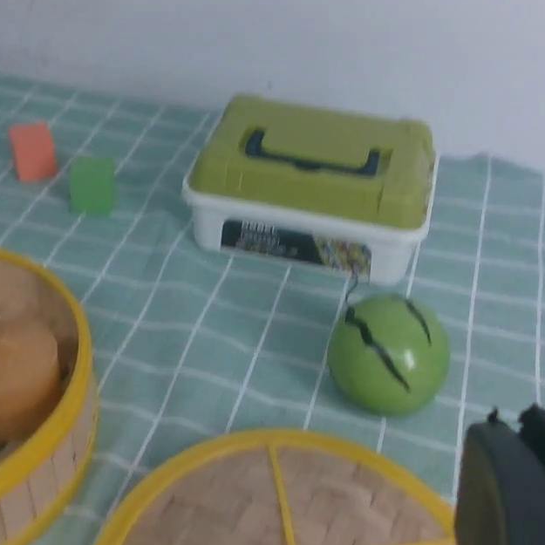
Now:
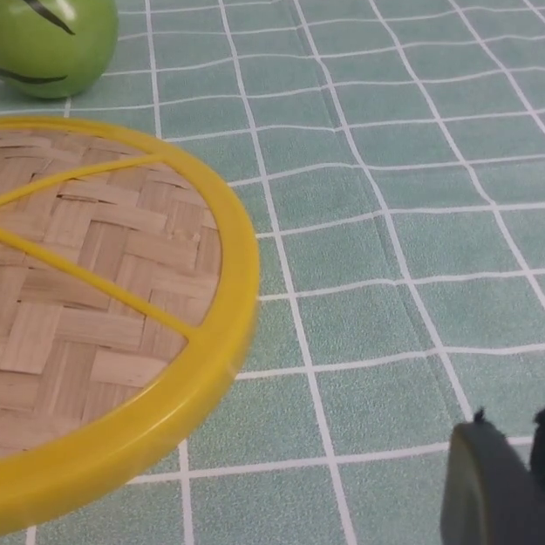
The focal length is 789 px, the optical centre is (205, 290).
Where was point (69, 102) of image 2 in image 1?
[385, 418]
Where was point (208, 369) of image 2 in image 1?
out of view
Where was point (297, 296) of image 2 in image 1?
out of view
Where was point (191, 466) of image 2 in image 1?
out of view
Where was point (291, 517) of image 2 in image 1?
out of view
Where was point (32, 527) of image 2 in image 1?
out of view
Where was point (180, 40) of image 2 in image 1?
[496, 375]
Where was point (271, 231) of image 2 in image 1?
out of view
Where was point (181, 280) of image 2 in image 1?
out of view
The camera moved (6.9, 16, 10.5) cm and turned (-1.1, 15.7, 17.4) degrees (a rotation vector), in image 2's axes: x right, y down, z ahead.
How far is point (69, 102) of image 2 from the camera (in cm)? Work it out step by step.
In image 1: (385, 418)
Lens distortion: small
With the camera's turn undone = (385, 418) rotated by (1.1, -15.7, -17.4) degrees = (195, 373)
Disparity in y = 373 − 102 = 271 px
Pixels from centre = 373 − 290 = 83 px
Depth = (focal length × move down − pixels from centre × move ahead) ÷ disparity = (789 × 16 − 83 × 10.5) ÷ 271 = (12624 − 871.5) ÷ 271 = 11752.5 ÷ 271 = 43.4 cm
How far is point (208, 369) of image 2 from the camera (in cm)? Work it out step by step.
In image 1: out of view, so can't triangulate
Depth ≈ 26.2 cm
